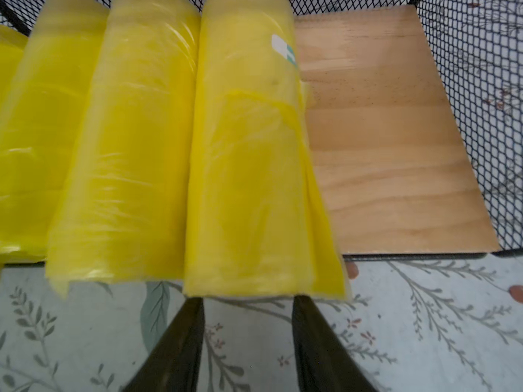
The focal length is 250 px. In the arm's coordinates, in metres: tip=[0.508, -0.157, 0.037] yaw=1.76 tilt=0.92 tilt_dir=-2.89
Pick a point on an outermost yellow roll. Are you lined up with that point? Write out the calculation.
Outermost yellow roll: pixel (246, 146)
Going straight down, the gripper lands at: (259, 304)
Gap right in the picture ≈ 0.000 m
Gap up in the picture ≈ 0.048 m
Picture right, in the arm's axes = (cos(yaw), sin(yaw)) = (cos(1.76), sin(1.76)) = (-0.188, 0.982)
Picture up, in the arm's axes = (-sin(yaw), cos(yaw)) = (-0.982, -0.188)
Move = gap right × picture right + gap up × picture up = 0.000 × (-0.188, 0.982) + 0.048 × (-0.982, -0.188) = (-0.047, -0.009) m
Goal = tip + move = (0.508, -0.157) + (-0.047, -0.009) = (0.461, -0.166) m
Distance to move = √((-0.047)² + (-0.009)²) = 0.048 m
Lined up (within 0.02 m)? 0.048 ≥ 0.02, so no
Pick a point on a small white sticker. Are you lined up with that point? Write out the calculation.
Small white sticker: pixel (283, 47)
Going straight down, the gripper lands at: (259, 304)
Gap right in the picture ≈ 0.016 m
Gap up in the picture ≈ 0.092 m
Picture right, in the arm's axes = (cos(yaw), sin(yaw)) = (cos(1.76), sin(1.76)) = (-0.188, 0.982)
Picture up, in the arm's axes = (-sin(yaw), cos(yaw)) = (-0.982, -0.188)
Move = gap right × picture right + gap up × picture up = 0.016 × (-0.188, 0.982) + 0.092 × (-0.982, -0.188) = (-0.093, -0.002) m
Goal = tip + move = (0.508, -0.157) + (-0.093, -0.002) = (0.415, -0.159) m
Distance to move = √((-0.093)² + (-0.002)²) = 0.093 m
Lined up (within 0.02 m)? 0.093 ≥ 0.02, so no
